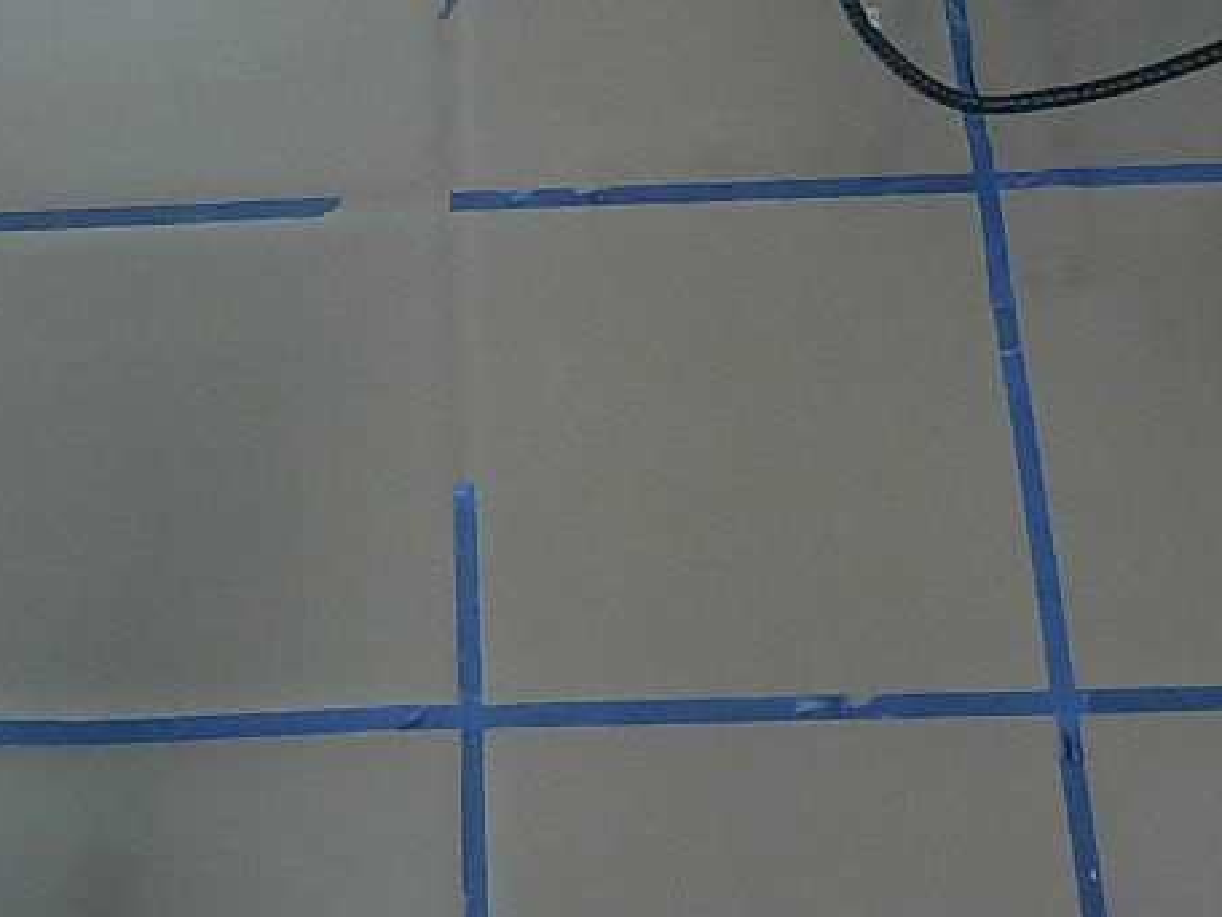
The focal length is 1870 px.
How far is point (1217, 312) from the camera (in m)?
0.839
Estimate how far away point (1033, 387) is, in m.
0.831
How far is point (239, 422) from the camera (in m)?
0.844
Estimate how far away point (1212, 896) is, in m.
0.742
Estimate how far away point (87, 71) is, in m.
0.926
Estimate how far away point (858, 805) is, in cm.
76.5
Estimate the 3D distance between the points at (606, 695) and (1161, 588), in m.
0.241
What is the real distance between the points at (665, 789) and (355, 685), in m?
0.136
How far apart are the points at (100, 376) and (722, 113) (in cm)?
31.9
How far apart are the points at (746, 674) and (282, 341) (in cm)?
25.3
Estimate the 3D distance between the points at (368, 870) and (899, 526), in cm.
26.7
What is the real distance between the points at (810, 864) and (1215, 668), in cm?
18.8
